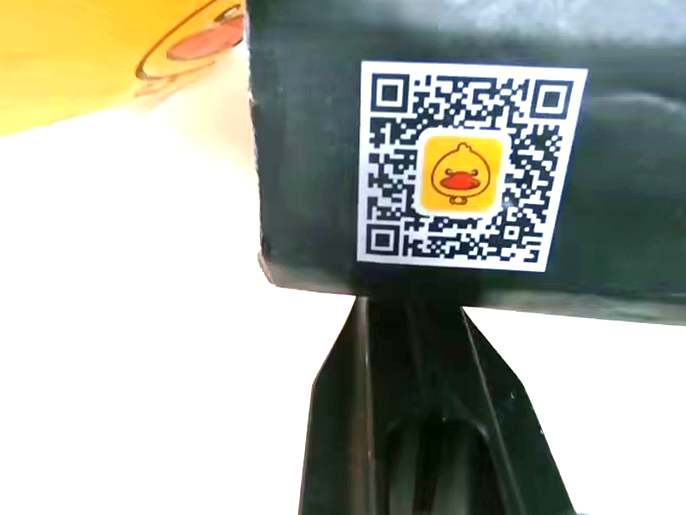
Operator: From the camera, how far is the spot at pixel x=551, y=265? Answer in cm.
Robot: 6.0 centimeters
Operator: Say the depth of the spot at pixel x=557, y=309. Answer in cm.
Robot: 6.4 centimeters
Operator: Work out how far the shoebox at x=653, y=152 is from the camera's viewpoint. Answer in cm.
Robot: 5.3 centimeters
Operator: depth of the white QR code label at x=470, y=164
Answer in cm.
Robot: 5.6 centimeters
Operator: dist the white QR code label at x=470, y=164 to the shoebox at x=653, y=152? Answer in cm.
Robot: 2.1 centimeters
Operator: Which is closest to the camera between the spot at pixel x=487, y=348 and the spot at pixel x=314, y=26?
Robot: The spot at pixel x=314, y=26
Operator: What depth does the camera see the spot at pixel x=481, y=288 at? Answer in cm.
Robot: 6.3 centimeters
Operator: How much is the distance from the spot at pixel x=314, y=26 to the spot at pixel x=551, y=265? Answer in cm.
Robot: 4.0 centimeters
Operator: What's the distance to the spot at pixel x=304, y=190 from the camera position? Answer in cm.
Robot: 5.9 centimeters
